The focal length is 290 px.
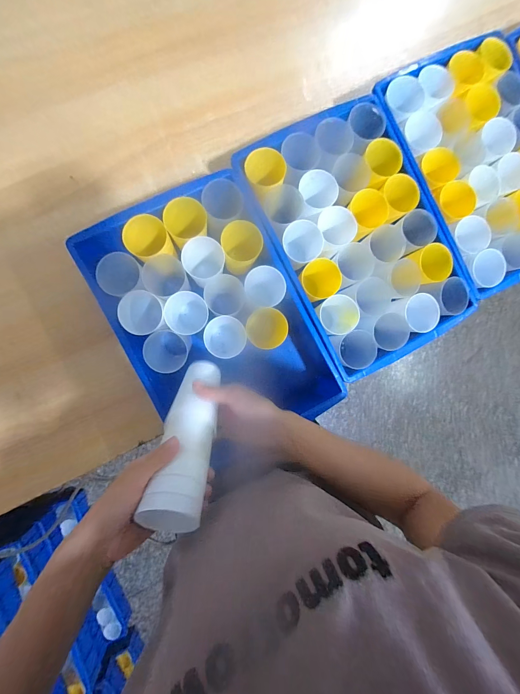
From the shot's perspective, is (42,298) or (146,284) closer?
(146,284)

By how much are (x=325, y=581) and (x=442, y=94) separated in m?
0.720

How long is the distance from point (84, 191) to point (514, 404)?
1.935 m

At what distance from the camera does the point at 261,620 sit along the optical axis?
0.604 ft

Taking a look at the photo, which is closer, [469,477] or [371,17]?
[371,17]

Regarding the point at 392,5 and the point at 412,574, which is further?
the point at 392,5

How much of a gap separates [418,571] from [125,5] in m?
0.957

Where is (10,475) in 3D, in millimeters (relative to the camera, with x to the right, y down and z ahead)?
(-431, 222, 497)

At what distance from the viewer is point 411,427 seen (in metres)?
1.377

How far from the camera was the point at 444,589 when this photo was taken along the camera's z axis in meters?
0.177

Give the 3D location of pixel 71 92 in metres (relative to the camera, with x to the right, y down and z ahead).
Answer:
(-0.357, -0.482, 0.546)

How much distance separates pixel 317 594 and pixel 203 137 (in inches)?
26.68

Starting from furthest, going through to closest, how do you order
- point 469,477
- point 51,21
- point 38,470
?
point 469,477
point 51,21
point 38,470

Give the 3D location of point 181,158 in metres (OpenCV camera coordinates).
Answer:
(-0.148, -0.355, 0.543)

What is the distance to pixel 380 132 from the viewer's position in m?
0.494

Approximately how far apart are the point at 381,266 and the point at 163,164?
441mm

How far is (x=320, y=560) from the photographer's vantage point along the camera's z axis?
201 millimetres

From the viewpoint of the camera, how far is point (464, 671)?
0.147 meters

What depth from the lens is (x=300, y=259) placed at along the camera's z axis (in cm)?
54.5

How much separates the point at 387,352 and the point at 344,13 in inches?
28.24

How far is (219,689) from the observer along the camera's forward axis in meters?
0.163

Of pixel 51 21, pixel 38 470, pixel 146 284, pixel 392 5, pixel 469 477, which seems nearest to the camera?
pixel 146 284

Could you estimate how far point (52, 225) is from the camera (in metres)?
0.517
